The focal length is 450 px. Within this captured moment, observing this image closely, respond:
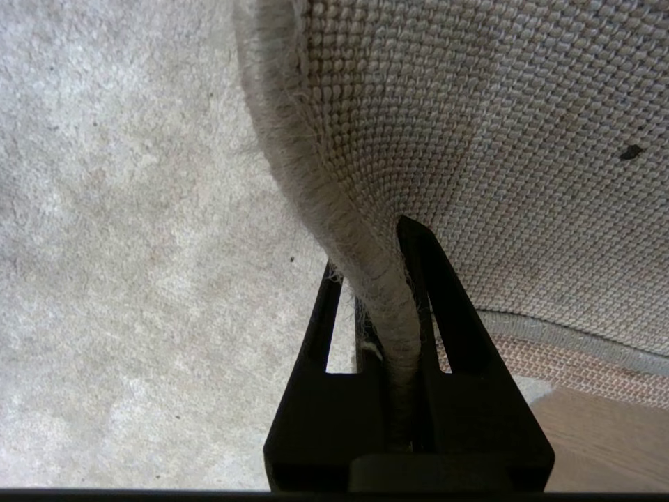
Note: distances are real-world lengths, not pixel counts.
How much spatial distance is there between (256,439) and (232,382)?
0.082 m

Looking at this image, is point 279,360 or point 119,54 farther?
point 279,360

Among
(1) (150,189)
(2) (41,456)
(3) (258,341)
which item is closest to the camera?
(1) (150,189)

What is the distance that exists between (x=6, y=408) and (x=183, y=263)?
22.2 cm

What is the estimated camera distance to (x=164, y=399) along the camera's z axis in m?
0.357

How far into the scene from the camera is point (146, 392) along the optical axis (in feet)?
1.152

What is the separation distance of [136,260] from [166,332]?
65 mm

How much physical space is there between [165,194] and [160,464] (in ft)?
0.987

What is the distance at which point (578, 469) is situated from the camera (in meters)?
0.431

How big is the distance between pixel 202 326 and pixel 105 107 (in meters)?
0.159

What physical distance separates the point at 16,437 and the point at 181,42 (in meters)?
0.376

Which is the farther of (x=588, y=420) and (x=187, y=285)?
(x=588, y=420)

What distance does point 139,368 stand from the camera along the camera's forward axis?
0.333 metres

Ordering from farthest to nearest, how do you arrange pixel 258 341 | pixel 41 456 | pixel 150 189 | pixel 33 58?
1. pixel 41 456
2. pixel 258 341
3. pixel 150 189
4. pixel 33 58

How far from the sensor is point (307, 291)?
28.8 cm

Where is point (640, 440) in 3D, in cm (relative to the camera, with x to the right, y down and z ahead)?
(28.4, 17.5, 40.7)

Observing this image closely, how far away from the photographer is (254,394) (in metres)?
0.355

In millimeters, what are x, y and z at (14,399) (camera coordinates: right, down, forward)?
(-244, 113, 350)

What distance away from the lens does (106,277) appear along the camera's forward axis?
0.903 ft

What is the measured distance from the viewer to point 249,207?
9.70 inches

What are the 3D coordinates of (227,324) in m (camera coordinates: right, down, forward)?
(-0.071, 0.049, 0.306)

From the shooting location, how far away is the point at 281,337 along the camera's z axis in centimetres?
31.5

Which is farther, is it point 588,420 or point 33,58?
point 588,420
